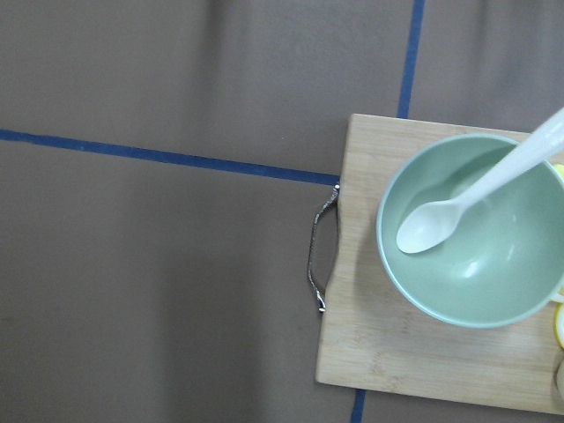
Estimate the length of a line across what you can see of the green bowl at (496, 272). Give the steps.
True size ≈ 13.4 cm
Opposite edges: (470, 134), (470, 326)
Size in pixels = 326 - 134 = 192 px
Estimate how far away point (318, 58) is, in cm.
37.6
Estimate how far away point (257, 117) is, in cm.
37.7
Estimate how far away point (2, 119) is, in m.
0.383
